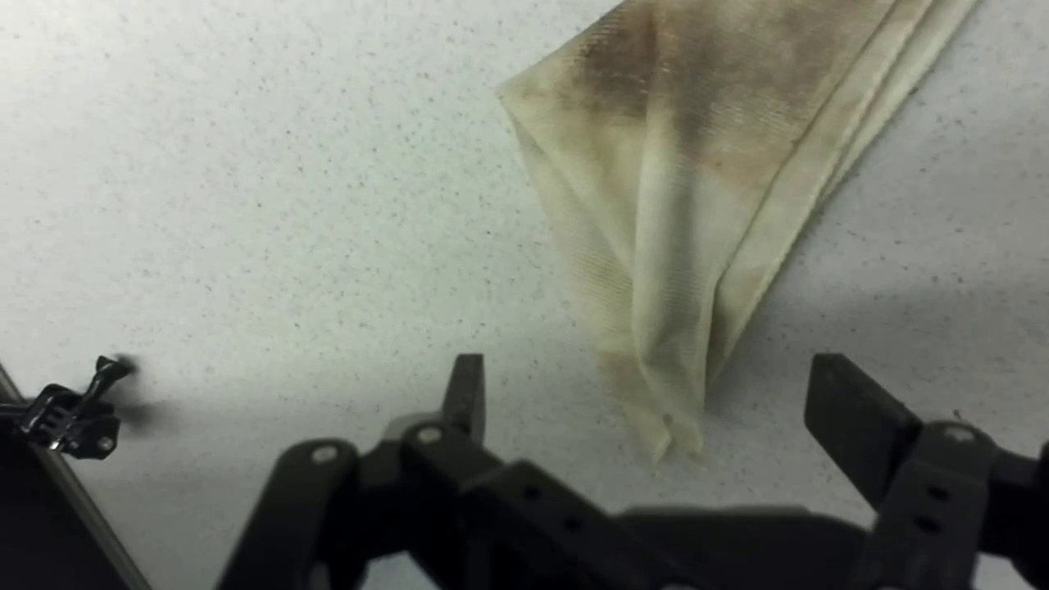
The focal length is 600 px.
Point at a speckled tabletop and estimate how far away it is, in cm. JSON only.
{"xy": [311, 229], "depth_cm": 31.7}
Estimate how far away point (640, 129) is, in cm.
25.9
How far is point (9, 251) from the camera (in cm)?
36.7
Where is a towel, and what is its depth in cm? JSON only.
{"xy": [697, 123], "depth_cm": 25.3}
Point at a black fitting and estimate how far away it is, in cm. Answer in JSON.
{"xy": [70, 417], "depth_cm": 36.8}
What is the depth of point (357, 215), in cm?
30.8
